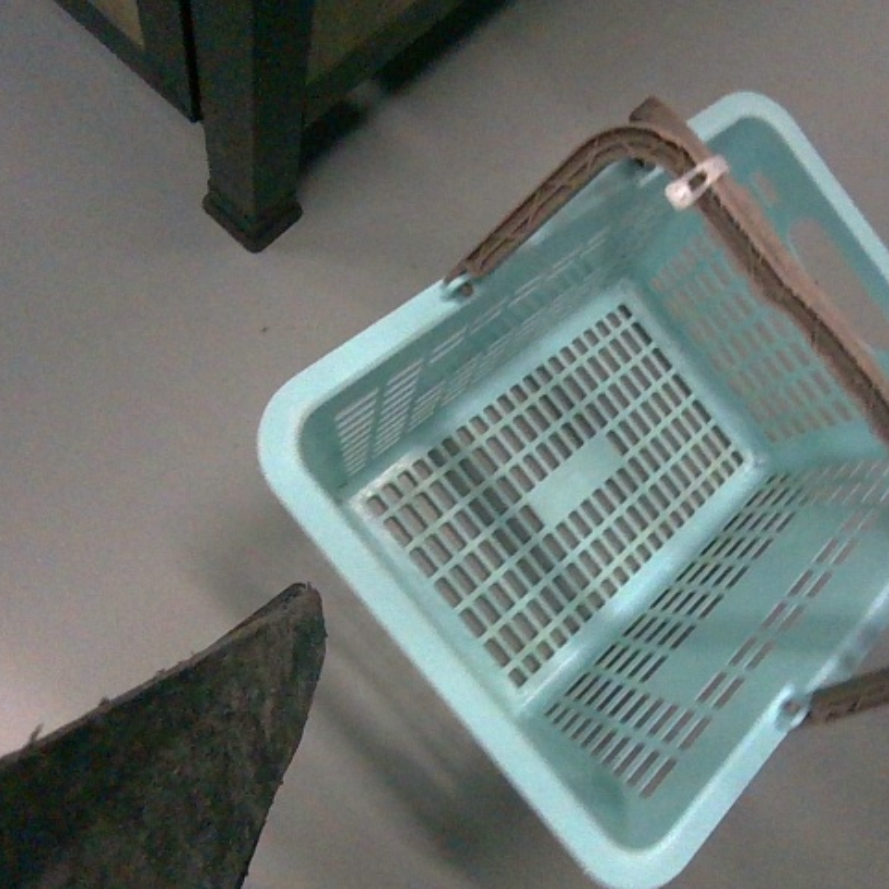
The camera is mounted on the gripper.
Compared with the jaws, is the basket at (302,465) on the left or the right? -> Left.
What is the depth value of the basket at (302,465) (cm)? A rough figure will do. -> 31 centimetres.
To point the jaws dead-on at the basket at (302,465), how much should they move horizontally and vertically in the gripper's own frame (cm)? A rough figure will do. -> 11 centimetres left / 9 centimetres down.
